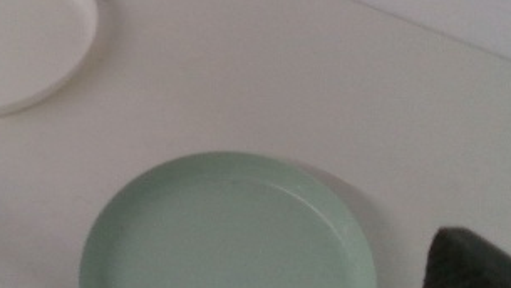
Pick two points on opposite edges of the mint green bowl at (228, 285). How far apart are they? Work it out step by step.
True span ≈ 18.7 cm
Edge pixels: (81, 269), (374, 269)
Span in the image = 374 − 81 = 293 px
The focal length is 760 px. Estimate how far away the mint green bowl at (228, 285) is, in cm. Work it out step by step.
Depth = focal length × true span / span in the image = 760 × 18.7 / 293 = 48.5 cm
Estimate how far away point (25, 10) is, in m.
0.675
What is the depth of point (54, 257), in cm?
51.6
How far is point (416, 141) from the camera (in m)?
0.558
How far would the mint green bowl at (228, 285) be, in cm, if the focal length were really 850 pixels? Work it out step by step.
Depth = focal length × true span / span in the image = 850 × 18.7 / 293 = 54.2 cm
